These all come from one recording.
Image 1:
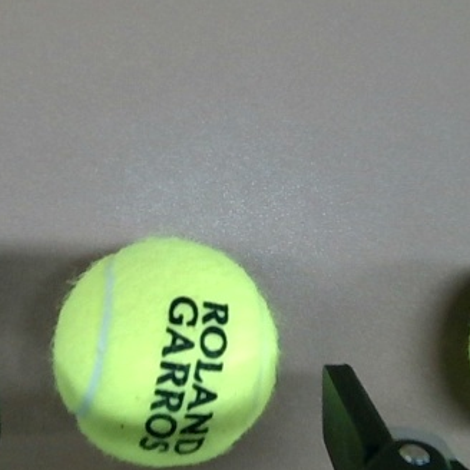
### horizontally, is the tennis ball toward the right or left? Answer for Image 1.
Left

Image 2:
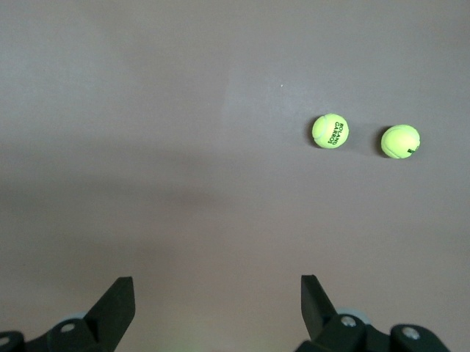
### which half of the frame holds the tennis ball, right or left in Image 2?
Right

